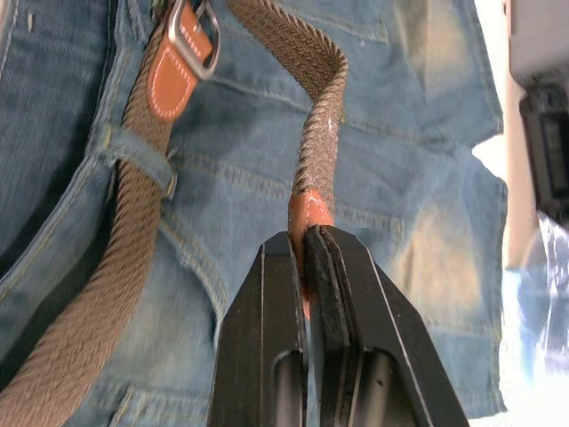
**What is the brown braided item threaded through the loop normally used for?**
It is normally worn around the waist to hold up trousers or similar clothing.

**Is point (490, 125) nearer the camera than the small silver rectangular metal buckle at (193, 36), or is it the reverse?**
the small silver rectangular metal buckle at (193, 36)

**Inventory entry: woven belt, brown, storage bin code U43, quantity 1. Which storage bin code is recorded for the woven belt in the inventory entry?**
The recorded storage bin code is U43.

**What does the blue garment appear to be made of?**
It appears to be made of denim.

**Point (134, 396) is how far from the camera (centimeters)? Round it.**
17 centimeters

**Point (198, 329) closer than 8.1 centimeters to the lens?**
no

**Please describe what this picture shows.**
The picture shows a black gripper over the tan tip of a brown woven belt, which is threaded through a loop on a faded blue denim garment.

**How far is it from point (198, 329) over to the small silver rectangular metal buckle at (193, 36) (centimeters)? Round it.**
16 centimeters

